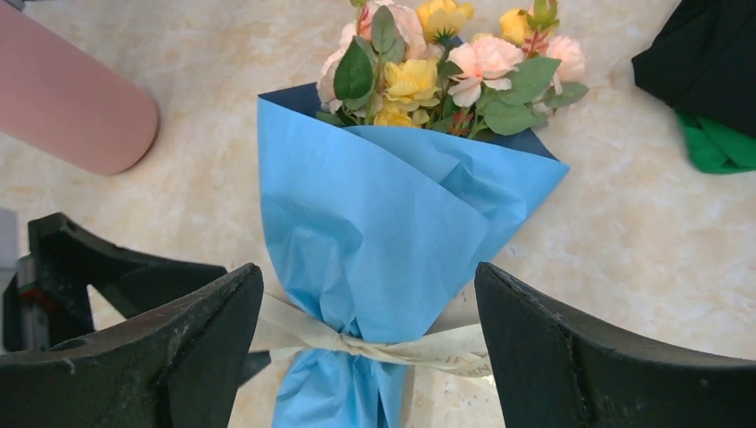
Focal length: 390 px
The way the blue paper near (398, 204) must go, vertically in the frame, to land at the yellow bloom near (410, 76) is up.
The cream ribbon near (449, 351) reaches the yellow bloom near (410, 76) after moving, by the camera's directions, 0.031 metres left, 0.237 metres up and 0.019 metres forward.
